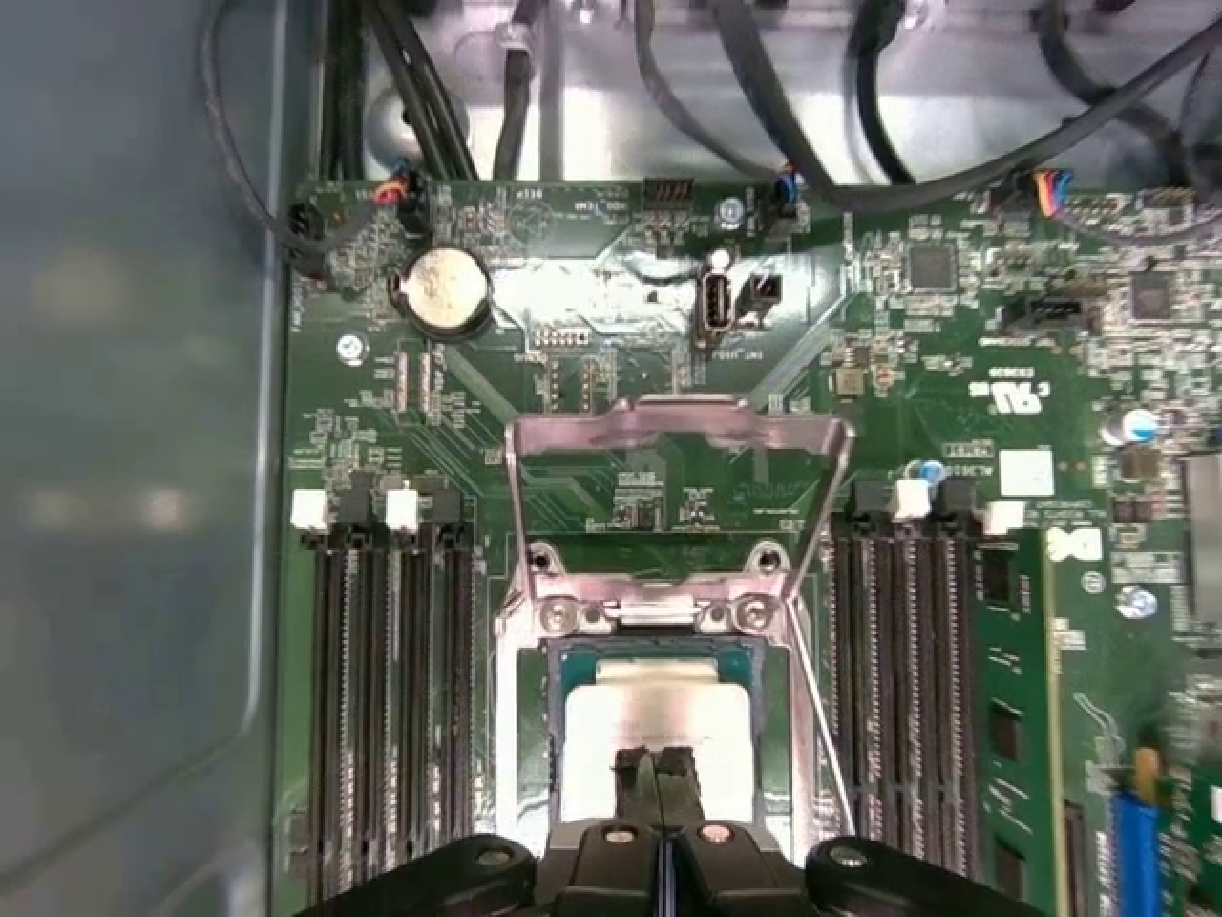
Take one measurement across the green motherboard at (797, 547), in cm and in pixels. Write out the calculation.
True size ≈ 22.6 cm
Edge pixels: (286, 546), (1196, 549)
Apparent size = √((1196 - 286)² + (549 - 546)²) = 910 px
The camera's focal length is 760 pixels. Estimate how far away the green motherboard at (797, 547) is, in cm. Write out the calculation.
Distance from the camera = focal length × true size / apparent size = 760 × 22.6 / 910 = 18.9 cm
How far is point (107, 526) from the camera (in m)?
0.121
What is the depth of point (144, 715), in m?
0.131
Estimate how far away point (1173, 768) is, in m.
0.168
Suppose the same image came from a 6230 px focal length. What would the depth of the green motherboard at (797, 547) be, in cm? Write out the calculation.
Distance from the camera = focal length × true size / apparent size = 6230 × 22.6 / 910 = 154.7 cm
